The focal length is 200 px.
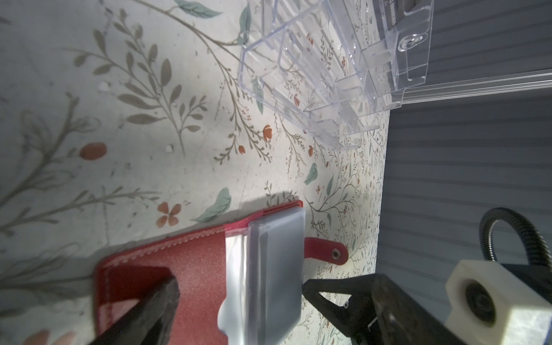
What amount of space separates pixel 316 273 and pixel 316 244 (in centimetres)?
7.6

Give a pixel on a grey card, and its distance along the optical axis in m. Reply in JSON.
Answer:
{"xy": [276, 271], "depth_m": 0.139}

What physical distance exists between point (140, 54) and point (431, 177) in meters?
0.803

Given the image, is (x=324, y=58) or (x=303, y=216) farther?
(x=324, y=58)

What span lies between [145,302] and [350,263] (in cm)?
39.0

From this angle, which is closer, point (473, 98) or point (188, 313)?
point (188, 313)

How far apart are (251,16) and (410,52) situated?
6.95 inches

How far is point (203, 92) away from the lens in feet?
0.349

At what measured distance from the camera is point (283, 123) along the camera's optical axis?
0.562 ft

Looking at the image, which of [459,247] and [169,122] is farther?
[459,247]

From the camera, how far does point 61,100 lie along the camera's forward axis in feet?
0.212

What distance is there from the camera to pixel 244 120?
5.25 inches

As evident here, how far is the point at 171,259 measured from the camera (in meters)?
0.097

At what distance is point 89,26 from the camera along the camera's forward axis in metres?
0.069

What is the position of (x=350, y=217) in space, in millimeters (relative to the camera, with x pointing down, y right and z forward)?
(77, 136, 365)

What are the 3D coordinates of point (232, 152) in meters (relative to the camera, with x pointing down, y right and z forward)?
(-0.012, -0.028, 0.126)

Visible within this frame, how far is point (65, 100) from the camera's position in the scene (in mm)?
65

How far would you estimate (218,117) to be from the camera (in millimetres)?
116
